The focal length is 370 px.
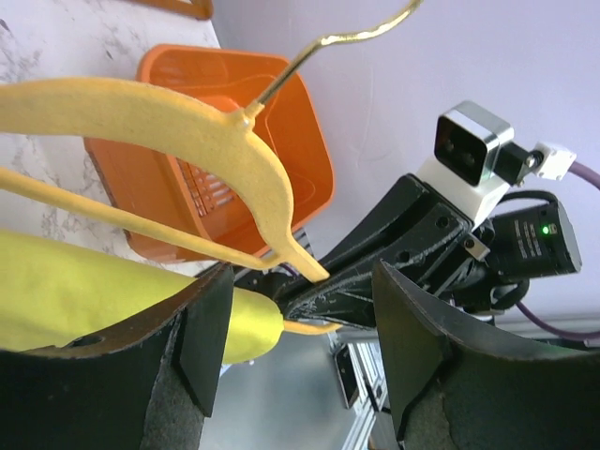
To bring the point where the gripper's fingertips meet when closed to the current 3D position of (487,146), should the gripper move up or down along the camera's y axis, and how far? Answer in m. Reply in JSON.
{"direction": "up", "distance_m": 0.066}

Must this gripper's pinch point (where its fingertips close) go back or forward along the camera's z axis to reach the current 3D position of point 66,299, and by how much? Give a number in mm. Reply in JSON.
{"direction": "forward", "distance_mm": 19}

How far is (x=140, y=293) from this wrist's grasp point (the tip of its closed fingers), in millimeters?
95

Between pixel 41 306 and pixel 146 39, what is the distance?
1.913ft

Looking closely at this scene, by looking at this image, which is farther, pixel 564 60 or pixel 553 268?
pixel 564 60

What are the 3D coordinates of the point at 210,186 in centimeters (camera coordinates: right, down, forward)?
(-16.8, -7.1, 64.8)

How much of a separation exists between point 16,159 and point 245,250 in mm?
285

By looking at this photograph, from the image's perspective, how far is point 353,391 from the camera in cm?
95.2

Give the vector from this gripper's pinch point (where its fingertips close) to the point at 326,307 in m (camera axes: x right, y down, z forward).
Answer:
(0.015, 0.033, 0.086)

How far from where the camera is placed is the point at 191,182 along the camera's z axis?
612mm

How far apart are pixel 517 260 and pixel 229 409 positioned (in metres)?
0.52

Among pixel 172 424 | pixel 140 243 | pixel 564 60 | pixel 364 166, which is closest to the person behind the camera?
pixel 172 424

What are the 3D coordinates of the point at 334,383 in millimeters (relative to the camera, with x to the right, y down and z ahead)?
(70, 383, 890)

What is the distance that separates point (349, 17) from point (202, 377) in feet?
2.49

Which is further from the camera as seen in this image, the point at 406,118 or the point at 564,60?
the point at 406,118

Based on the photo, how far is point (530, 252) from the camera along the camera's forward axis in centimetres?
27.0

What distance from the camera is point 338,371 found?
2.982 feet

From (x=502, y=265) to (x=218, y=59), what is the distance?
45.5cm

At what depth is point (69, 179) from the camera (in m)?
0.46

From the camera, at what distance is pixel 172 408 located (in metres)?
0.08

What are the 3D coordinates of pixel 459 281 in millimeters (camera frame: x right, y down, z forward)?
(124, 45, 295)

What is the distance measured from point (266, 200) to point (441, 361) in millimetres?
101

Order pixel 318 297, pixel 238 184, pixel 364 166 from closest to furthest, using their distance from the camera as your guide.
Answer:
1. pixel 238 184
2. pixel 318 297
3. pixel 364 166

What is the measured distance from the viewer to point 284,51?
2.574ft

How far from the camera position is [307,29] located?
2.453 feet

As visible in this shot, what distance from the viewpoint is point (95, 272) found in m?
0.18

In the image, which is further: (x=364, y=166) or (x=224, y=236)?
(x=364, y=166)
